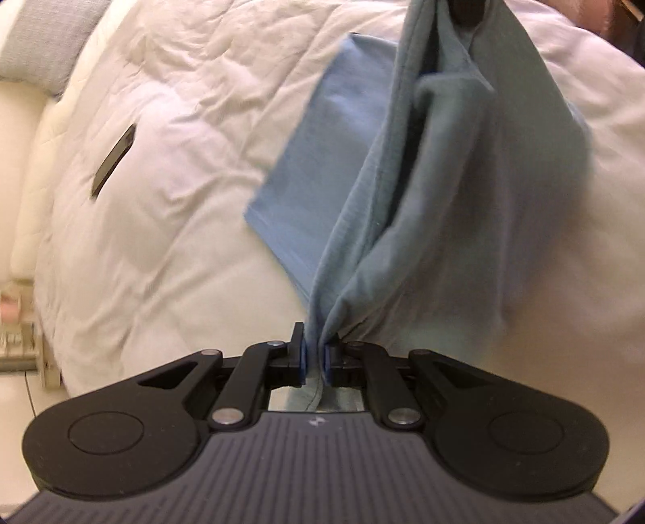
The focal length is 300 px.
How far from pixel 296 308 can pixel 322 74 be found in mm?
275

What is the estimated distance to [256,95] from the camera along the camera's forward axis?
358 mm

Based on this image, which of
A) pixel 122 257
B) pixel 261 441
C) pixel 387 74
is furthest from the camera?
pixel 122 257

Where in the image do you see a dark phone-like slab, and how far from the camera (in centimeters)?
(115, 159), 43.3 centimeters

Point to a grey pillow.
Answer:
[48, 44]

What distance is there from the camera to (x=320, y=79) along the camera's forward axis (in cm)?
30.3

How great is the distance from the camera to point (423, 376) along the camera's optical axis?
7.8 centimetres

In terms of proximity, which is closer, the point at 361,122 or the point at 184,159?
the point at 361,122

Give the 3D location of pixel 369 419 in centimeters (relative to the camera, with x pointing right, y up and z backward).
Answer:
(1.1, -3.5, -6.0)

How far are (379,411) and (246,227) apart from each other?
0.334m

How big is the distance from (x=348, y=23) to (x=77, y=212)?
0.613m

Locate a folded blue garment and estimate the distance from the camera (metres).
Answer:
(322, 161), 0.308 metres

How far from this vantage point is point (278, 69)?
13.59 inches

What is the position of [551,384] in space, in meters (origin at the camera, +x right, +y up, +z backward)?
(0.211, -0.110, -0.191)

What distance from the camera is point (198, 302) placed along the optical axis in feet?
1.344

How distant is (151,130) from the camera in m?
0.405

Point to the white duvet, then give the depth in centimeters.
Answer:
(169, 181), 40.5 centimeters

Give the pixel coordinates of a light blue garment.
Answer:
(451, 169)

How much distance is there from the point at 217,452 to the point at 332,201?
27.7cm

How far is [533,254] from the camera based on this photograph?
0.683 ft

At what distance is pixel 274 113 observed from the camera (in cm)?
35.4

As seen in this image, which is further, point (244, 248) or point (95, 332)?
point (95, 332)
